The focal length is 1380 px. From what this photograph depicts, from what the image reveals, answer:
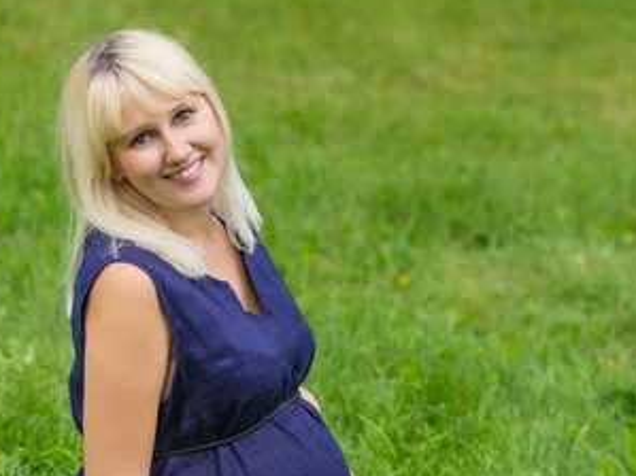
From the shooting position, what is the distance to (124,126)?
2.78m

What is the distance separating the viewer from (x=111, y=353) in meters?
2.66

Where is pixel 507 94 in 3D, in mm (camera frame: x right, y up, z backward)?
(1207, 917, -8805)

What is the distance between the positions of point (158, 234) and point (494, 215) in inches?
149

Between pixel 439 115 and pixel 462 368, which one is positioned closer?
pixel 462 368

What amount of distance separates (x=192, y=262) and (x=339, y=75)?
19.9 ft

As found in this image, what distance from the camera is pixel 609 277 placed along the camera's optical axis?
5678 mm

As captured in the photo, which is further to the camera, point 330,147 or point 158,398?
point 330,147

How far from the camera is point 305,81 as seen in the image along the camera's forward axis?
8.52 m

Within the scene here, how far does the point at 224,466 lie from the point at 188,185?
1.91ft

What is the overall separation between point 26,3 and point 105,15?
0.51 meters

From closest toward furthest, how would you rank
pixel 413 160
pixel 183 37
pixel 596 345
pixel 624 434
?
pixel 624 434 < pixel 596 345 < pixel 413 160 < pixel 183 37

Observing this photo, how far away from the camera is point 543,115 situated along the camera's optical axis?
331 inches

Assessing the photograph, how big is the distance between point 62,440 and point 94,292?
1.36 metres

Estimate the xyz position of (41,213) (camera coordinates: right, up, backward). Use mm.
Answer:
(-1140, 99, -5858)

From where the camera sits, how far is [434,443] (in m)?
4.03

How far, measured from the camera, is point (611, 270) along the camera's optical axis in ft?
19.0

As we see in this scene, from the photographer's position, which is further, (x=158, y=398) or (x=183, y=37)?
(x=183, y=37)

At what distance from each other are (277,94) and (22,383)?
406 centimetres

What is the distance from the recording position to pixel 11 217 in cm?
578

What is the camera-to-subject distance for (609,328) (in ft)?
17.4

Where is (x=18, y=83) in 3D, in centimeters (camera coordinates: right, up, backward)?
(-158, 81, -754)

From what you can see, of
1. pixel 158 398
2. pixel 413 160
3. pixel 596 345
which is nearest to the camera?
pixel 158 398
